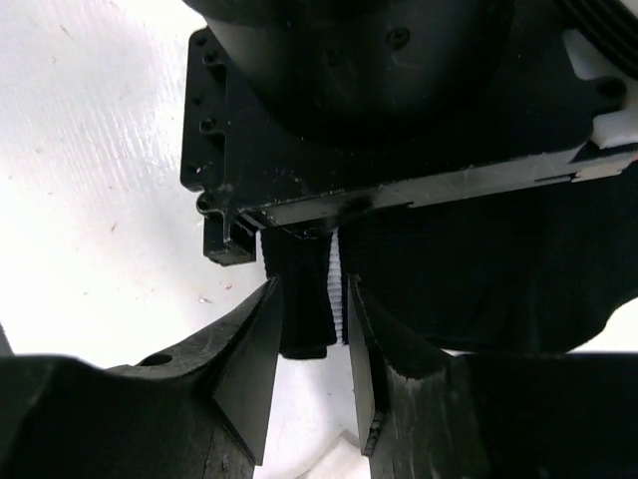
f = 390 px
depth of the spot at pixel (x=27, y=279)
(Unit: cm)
20.0 centimetres
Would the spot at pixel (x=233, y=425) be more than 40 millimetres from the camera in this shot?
yes
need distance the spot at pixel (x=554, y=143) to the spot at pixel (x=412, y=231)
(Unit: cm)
12.4 centimetres
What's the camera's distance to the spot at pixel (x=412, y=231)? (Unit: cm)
19.1 centimetres
